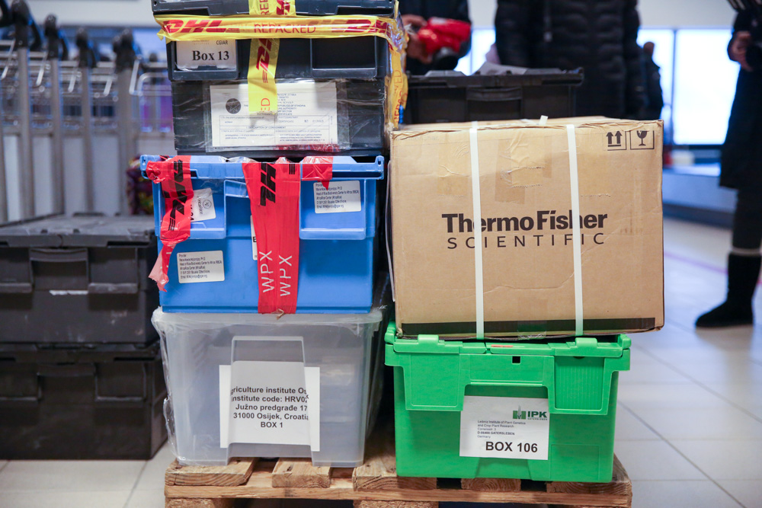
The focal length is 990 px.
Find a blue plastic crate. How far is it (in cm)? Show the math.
Location: (318, 242)
Edge pixels: (158, 242), (376, 242)
Span in pixels = 376 - 158 = 218 px
Actual span ≈ 36.7 cm
Depth = focal length × actual span / span in pixels = 990 × 36.7 / 218 = 166.7 cm
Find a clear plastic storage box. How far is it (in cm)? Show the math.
Location: (274, 374)
Edge pixels: (167, 388), (379, 383)
Span in pixels = √((379 - 167)² + (388 - 383)²) = 212 px
Actual span ≈ 37.3 cm
Depth = focal length × actual span / span in pixels = 990 × 37.3 / 212 = 174.2 cm
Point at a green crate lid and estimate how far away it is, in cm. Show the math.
Location: (512, 346)
Edge pixels: (386, 342), (629, 346)
Span in pixels = √((629 - 386)² + (346 - 342)²) = 243 px
Actual span ≈ 39.7 cm
Depth = focal length × actual span / span in pixels = 990 × 39.7 / 243 = 161.7 cm
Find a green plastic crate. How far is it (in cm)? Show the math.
Location: (506, 382)
Edge pixels: (396, 403), (616, 410)
Span in pixels = √((616 - 396)² + (410 - 403)²) = 220 px
Actual span ≈ 36.4 cm
Depth = focal length × actual span / span in pixels = 990 × 36.4 / 220 = 163.8 cm
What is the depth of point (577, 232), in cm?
160.6
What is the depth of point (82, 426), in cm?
205.6
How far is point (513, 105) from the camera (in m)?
2.13
